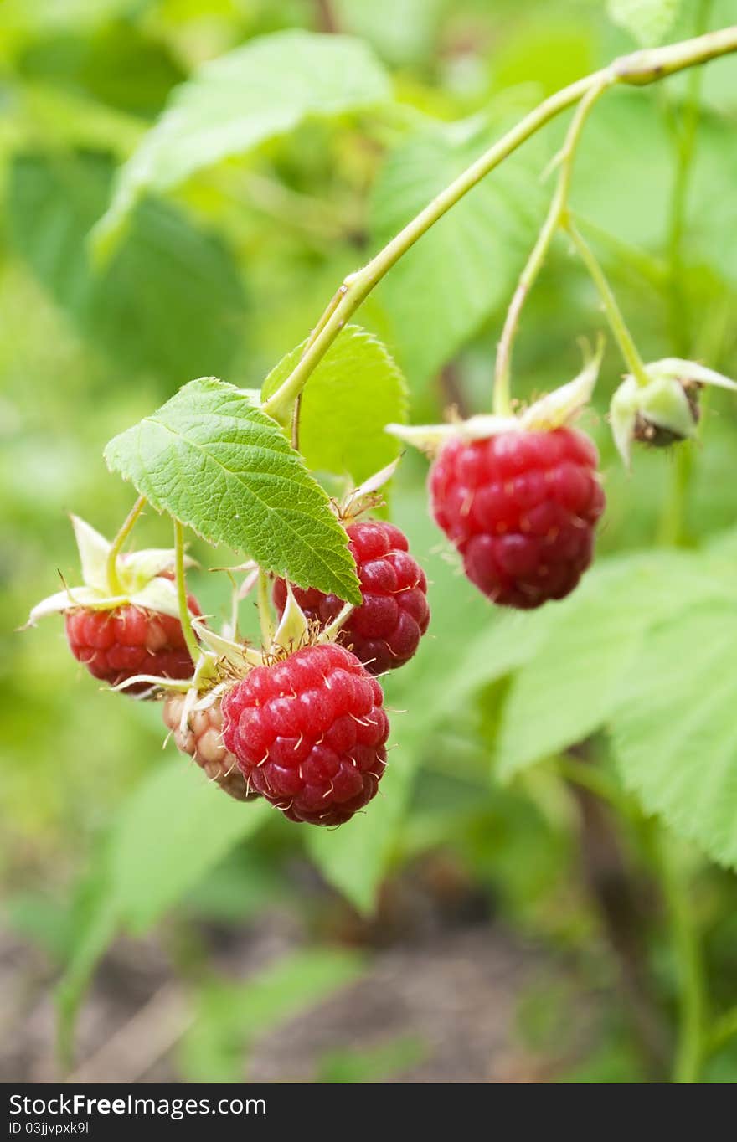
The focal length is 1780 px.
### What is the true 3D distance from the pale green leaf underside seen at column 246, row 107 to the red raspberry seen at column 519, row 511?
144 mm

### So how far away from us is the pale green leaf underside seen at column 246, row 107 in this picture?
319 mm

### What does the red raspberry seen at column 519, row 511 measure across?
19 mm

